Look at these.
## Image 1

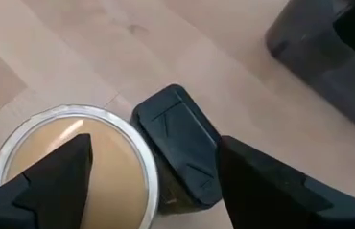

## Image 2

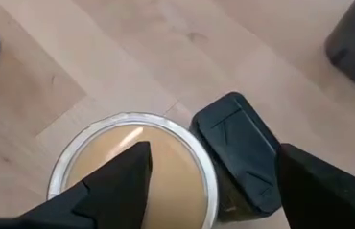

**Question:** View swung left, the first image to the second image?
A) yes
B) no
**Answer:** A

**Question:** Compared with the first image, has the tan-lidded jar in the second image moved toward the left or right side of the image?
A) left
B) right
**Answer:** B

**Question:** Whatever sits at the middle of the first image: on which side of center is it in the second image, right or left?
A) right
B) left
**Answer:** A

